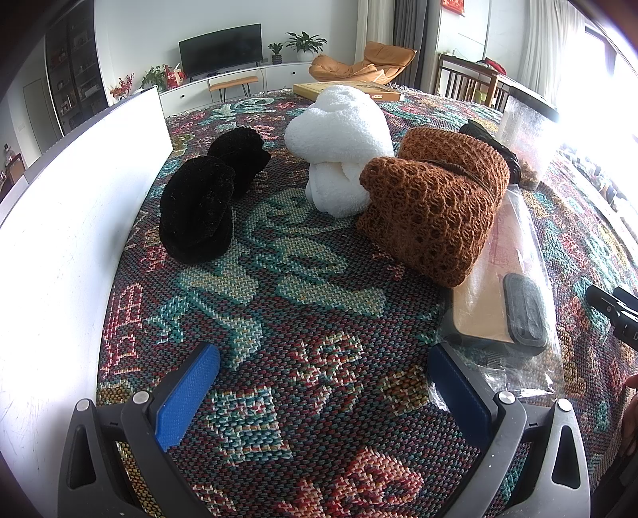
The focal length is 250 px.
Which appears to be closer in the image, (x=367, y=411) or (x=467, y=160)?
(x=367, y=411)

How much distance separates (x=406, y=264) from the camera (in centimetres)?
14.3

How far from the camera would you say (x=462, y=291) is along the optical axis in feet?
0.39

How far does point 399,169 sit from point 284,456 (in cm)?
13.6

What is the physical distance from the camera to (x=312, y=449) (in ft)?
0.28

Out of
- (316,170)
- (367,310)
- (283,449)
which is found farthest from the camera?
(316,170)

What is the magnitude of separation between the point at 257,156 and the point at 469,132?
25.0 centimetres

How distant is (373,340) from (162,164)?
0.974 feet

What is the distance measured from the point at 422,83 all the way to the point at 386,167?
2730 mm

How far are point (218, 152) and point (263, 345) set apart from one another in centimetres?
13.3

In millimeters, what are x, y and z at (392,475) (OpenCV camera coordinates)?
(30, 86, 75)

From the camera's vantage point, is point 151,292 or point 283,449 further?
point 151,292

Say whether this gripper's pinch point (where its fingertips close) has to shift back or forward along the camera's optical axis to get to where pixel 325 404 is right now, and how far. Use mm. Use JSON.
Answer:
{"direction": "back", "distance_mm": 33}

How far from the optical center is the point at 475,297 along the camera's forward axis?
11.6 centimetres

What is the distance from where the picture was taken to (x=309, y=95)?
1.166 ft

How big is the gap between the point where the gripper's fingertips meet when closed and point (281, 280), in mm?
39

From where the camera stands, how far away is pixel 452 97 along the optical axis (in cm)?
162.2

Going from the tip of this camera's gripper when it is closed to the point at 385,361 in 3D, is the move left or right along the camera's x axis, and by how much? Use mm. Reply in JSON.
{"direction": "right", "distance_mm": 30}

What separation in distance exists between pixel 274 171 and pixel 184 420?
200 millimetres

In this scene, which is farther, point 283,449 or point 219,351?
point 219,351

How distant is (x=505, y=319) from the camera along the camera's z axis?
107mm

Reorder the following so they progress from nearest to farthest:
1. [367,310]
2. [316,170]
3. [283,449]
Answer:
[283,449] → [367,310] → [316,170]

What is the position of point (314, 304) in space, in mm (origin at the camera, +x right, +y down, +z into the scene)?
(-4, 16, 127)

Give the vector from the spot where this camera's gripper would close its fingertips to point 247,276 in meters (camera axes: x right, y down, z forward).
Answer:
(-0.043, -0.033, 0.006)

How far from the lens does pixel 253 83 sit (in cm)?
187.6

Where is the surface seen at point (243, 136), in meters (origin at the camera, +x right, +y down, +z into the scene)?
(-0.058, -0.102, 0.154)

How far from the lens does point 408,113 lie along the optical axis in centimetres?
32.4
